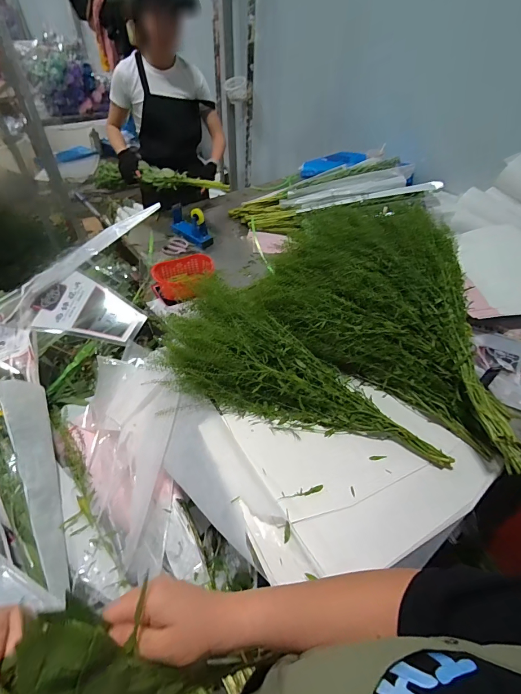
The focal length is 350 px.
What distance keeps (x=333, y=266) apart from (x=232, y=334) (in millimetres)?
357

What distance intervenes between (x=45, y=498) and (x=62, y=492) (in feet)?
0.151

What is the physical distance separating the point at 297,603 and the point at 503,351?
3.342 ft

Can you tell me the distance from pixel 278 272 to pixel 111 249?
0.640 m

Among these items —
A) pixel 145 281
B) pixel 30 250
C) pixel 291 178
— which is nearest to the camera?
pixel 145 281

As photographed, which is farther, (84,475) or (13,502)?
(84,475)

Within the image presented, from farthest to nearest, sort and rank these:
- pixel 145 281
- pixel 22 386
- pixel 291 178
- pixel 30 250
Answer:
pixel 30 250 → pixel 291 178 → pixel 145 281 → pixel 22 386

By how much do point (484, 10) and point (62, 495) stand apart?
2071mm

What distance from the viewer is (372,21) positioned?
1731mm

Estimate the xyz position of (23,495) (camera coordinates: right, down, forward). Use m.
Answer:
(-0.538, 0.339, 0.795)

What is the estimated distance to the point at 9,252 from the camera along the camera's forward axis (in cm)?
214.5

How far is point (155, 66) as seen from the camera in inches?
54.61

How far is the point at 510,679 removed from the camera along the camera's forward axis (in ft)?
0.690

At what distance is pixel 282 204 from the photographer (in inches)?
59.45

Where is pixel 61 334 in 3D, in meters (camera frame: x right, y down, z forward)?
(-0.642, -0.039, 1.131)

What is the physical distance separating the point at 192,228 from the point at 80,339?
1.944ft

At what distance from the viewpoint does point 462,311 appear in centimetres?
84.8

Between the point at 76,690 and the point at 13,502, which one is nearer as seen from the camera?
the point at 76,690

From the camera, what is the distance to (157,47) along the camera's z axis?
52.83 inches

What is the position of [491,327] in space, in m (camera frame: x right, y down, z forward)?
(0.725, -0.063, 1.097)

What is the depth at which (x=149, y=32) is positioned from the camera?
1295 millimetres

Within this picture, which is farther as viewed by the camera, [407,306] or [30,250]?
[30,250]

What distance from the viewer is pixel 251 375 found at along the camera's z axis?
80.6 cm
